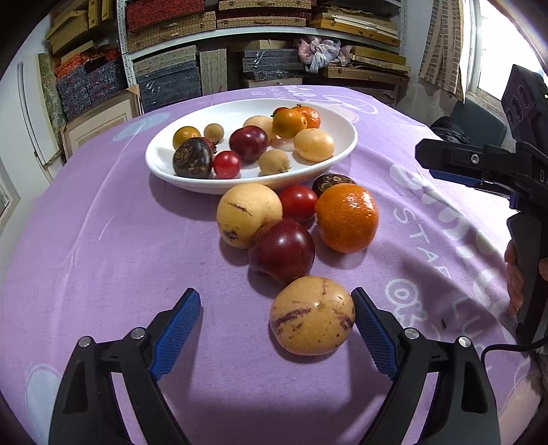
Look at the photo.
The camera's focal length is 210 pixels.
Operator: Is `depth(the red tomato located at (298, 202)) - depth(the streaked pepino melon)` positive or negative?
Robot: Positive.
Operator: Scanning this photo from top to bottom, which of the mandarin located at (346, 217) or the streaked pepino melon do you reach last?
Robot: The streaked pepino melon.
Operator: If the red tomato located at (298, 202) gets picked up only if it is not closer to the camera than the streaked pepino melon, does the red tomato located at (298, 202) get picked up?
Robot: Yes.
